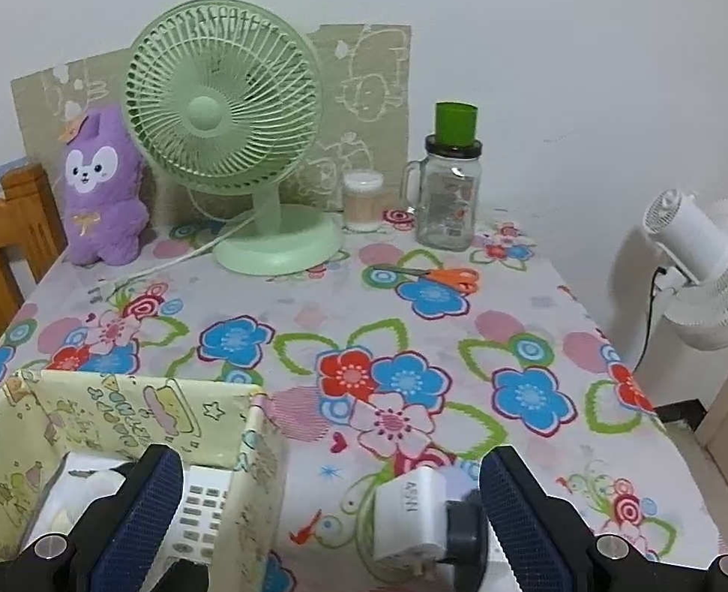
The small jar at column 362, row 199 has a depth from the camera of 0.62m.
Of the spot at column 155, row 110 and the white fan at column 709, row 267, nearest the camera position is the spot at column 155, row 110.
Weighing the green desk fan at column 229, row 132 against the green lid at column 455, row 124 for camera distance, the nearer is the green desk fan.
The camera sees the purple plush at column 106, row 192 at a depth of 0.53m.
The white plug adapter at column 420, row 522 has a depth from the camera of 0.25m.
